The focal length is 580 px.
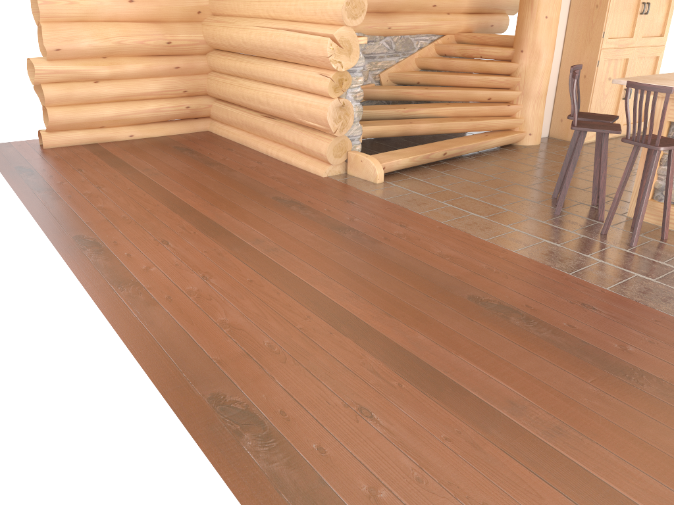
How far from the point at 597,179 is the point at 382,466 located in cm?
443

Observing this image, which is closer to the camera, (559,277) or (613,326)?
(613,326)

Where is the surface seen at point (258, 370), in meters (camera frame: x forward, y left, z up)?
(3.20, 0.43, -0.65)

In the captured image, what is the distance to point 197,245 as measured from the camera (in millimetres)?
4798

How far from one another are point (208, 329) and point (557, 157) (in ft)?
19.3

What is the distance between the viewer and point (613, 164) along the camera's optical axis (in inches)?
296

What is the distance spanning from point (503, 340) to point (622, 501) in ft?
4.07

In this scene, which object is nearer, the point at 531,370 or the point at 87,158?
the point at 531,370

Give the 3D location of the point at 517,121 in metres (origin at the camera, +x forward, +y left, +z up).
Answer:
(8.23, -2.55, 1.84)

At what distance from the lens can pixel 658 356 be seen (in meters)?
3.41

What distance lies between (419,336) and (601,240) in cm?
240

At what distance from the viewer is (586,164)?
24.6 ft

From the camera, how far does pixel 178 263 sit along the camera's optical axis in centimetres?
447

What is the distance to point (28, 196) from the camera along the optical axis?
19.3 feet

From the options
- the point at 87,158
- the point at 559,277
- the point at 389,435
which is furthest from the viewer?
the point at 87,158

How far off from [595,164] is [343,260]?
9.81 feet

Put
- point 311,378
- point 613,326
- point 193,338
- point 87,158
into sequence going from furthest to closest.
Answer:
point 87,158, point 613,326, point 193,338, point 311,378

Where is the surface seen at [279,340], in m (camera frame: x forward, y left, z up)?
(3.49, 0.34, -0.53)

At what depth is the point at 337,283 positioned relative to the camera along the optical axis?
4201mm

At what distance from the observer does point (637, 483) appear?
2495 millimetres

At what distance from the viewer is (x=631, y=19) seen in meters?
8.30

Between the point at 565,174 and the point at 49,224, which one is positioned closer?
the point at 49,224

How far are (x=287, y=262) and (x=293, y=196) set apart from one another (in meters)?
1.67
